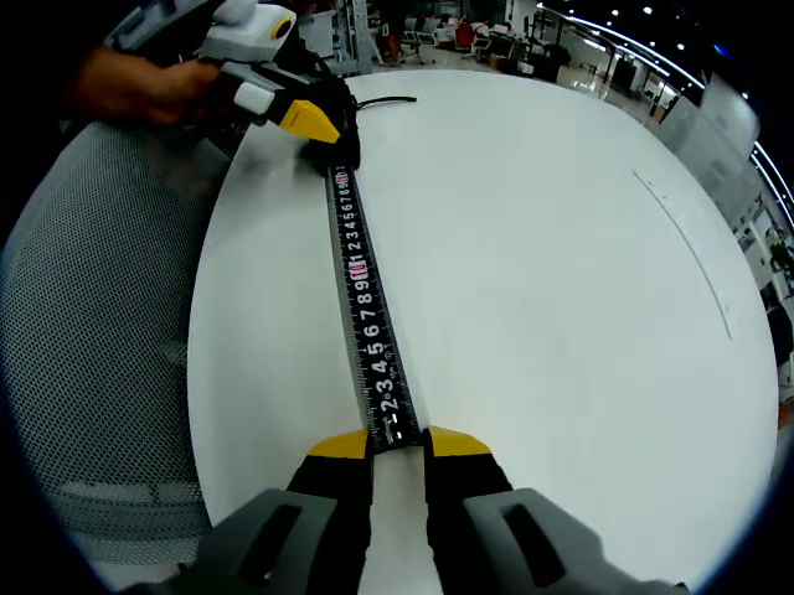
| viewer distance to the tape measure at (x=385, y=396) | 12.2cm |
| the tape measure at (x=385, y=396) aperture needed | 2.7cm |
